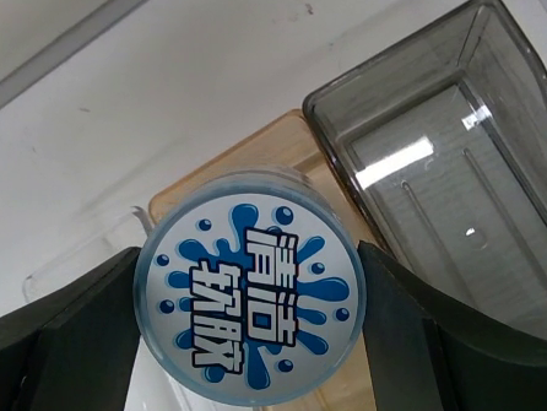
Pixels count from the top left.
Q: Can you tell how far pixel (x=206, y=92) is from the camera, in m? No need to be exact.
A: 0.28 m
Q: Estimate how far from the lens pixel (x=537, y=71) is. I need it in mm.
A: 167 mm
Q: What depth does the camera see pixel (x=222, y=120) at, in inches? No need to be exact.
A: 11 in
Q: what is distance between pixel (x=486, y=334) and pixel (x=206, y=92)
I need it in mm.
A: 228 mm
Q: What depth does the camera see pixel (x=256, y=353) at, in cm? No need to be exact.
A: 13 cm
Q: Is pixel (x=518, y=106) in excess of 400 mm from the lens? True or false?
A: False
